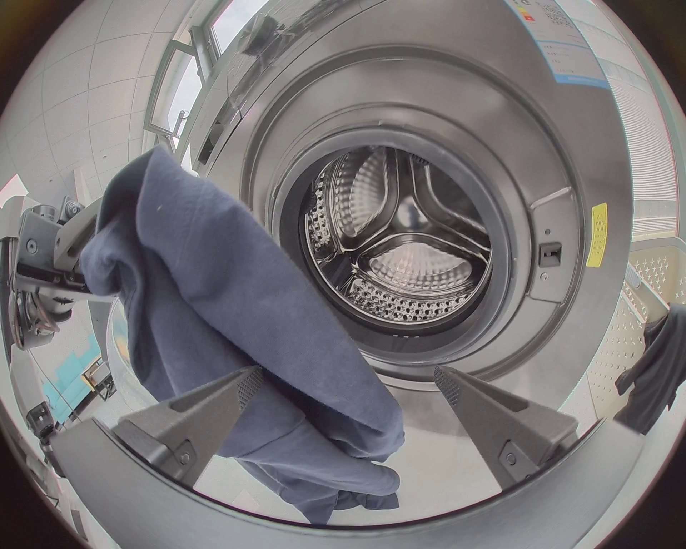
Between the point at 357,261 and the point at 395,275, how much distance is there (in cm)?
13.2

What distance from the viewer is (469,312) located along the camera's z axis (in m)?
0.22

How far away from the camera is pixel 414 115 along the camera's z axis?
0.12 m

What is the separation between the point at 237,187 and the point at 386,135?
0.802 ft

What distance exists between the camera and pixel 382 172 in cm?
41.8

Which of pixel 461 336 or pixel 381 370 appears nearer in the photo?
pixel 461 336

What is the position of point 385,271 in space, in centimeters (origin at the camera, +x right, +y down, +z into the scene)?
(12.4, -0.7, 54.1)

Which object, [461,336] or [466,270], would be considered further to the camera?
[466,270]

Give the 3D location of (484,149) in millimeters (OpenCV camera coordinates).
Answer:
(109, -96, 105)

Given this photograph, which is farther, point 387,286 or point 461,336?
point 387,286

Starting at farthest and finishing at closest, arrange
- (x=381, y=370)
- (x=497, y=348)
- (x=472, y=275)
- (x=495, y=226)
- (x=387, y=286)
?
(x=387, y=286)
(x=472, y=275)
(x=381, y=370)
(x=497, y=348)
(x=495, y=226)

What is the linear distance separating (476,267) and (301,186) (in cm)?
43.9

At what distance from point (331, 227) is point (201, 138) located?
41.4 cm

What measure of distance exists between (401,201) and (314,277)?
27.3 centimetres

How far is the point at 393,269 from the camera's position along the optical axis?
528 mm

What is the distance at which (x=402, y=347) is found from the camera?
0.28 m

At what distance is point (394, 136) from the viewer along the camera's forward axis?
0.425ft

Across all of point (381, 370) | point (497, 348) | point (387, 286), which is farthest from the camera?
point (387, 286)

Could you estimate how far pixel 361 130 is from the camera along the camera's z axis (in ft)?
0.46

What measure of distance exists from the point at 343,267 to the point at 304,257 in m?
0.21

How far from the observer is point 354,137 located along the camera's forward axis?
0.477 feet

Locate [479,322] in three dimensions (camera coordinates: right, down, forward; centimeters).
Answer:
(15.2, 5.5, 17.6)

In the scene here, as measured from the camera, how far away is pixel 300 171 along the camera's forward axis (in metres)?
0.19
